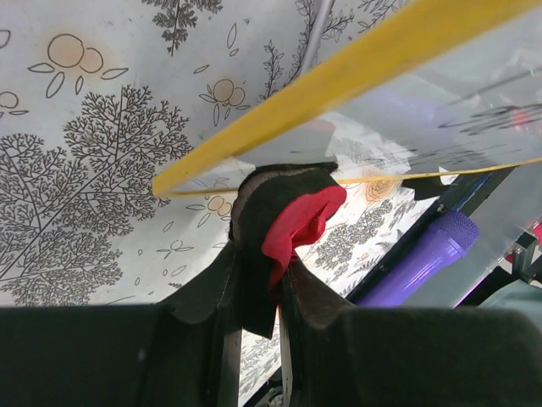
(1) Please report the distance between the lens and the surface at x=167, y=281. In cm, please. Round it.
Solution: 20 centimeters.
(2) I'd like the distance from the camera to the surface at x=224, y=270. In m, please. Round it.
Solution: 0.10 meters.
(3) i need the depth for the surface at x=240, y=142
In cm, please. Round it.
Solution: 7 centimeters.
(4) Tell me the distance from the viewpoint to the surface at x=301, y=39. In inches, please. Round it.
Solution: 6 inches.
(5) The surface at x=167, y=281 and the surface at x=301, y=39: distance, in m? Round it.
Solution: 0.15 meters.
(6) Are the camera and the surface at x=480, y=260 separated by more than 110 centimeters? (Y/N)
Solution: N.
